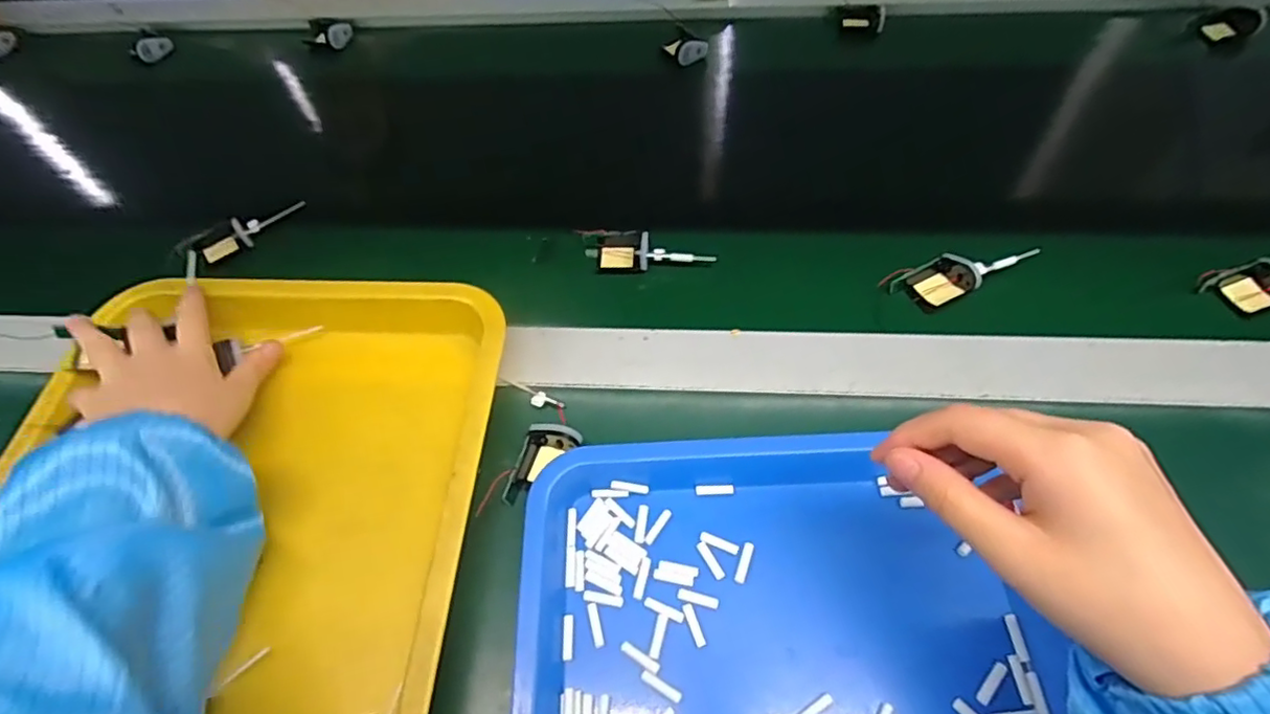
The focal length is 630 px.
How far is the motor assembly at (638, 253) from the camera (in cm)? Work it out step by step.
Endpoints: (587, 256), (715, 256)
Actual size: about 10.1 cm
Size in pixels = 715 - 587 = 128 px
Distance from the camera = focal length * actual size / size in pixels = 630 * 10.1 / 128 = 49.7 cm
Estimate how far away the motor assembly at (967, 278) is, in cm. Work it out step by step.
Endpoints: (879, 286), (1040, 248)
Actual size: about 12.1 cm
Size in pixels = sqrt((1040 - 879)^2 + (286 - 248)^2) = 165 px
Distance from the camera = focal length * actual size / size in pixels = 630 * 12.1 / 165 = 46.2 cm
